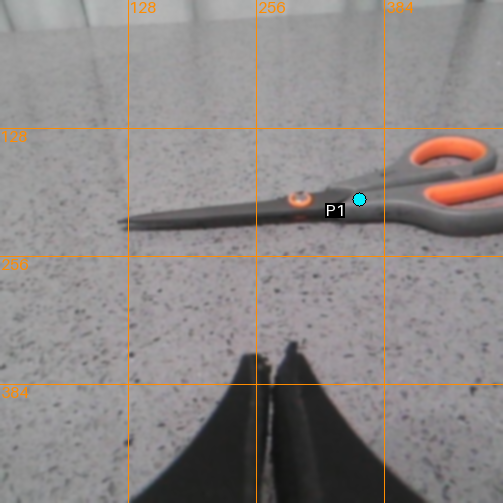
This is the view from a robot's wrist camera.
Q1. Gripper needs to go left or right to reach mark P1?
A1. Right, judging by the image.

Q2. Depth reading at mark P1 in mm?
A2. About 246 millimetres.

